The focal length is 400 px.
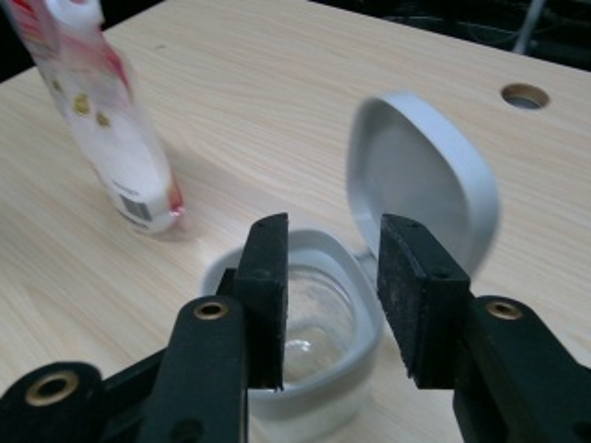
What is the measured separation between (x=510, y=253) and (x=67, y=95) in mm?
325

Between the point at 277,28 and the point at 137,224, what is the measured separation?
0.375 m

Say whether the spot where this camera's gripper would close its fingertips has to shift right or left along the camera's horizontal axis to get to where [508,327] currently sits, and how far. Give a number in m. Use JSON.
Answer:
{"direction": "right", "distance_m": 0.024}

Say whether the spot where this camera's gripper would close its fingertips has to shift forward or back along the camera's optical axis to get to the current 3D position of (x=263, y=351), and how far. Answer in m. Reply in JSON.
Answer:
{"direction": "back", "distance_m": 0.036}

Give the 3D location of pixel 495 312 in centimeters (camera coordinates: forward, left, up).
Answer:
(6.9, -3.5, -1.6)

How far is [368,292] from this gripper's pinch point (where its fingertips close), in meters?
0.072

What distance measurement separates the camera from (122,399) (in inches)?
2.56

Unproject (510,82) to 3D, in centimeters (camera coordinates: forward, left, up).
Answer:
(44.4, -24.1, 15.6)

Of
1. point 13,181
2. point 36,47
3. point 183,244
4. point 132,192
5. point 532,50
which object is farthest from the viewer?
point 532,50

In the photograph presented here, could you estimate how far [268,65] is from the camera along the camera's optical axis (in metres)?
0.495

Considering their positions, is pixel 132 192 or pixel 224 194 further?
pixel 224 194

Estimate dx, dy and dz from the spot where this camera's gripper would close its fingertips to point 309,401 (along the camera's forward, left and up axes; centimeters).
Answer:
(5.5, 0.4, -6.9)

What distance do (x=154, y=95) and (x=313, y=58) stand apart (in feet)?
0.648

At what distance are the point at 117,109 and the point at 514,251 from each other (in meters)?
0.295

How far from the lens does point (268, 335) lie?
0.075m

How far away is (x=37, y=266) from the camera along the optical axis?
32.3 centimetres

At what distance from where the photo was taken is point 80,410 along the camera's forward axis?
2.12 inches

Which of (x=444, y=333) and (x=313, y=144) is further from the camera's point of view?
(x=313, y=144)

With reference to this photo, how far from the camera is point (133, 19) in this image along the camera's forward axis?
0.600 metres

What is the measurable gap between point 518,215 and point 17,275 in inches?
16.00

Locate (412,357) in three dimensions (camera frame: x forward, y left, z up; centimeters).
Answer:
(7.9, -2.3, -2.7)

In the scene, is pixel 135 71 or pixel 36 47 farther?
pixel 135 71

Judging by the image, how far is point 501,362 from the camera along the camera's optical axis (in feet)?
0.187

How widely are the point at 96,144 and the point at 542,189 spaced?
0.351 m

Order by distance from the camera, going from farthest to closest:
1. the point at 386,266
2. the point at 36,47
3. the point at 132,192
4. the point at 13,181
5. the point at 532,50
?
the point at 532,50, the point at 13,181, the point at 132,192, the point at 36,47, the point at 386,266

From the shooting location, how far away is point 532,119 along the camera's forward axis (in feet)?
1.320

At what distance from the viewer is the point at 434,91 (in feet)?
1.446
